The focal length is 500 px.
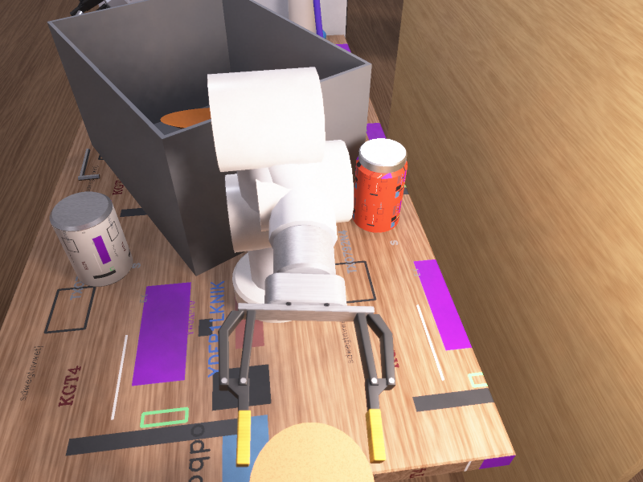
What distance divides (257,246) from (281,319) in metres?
0.123

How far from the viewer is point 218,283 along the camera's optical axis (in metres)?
0.679

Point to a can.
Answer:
(92, 238)

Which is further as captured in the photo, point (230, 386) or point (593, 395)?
point (593, 395)

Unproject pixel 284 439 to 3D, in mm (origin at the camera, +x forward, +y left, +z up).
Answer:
(388, 28, -153)

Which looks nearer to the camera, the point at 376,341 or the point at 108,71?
the point at 376,341

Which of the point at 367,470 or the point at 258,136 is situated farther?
the point at 258,136

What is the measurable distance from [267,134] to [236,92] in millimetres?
43

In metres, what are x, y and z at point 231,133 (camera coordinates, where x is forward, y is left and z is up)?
(0.422, 0.076, 0.090)

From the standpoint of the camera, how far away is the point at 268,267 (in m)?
0.592

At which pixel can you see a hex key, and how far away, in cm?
(83,169), 84.9 cm

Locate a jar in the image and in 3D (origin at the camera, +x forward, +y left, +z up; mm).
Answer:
(379,185), at (683, -79, 76)

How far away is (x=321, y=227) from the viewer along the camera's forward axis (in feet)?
1.573

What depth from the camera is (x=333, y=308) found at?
44.7cm

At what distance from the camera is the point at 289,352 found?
603 mm

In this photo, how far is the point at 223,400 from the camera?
1.828 feet

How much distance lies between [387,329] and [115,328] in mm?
363

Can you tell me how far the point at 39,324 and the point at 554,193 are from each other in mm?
687

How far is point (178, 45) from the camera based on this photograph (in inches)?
35.48

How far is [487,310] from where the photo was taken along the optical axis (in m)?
0.914
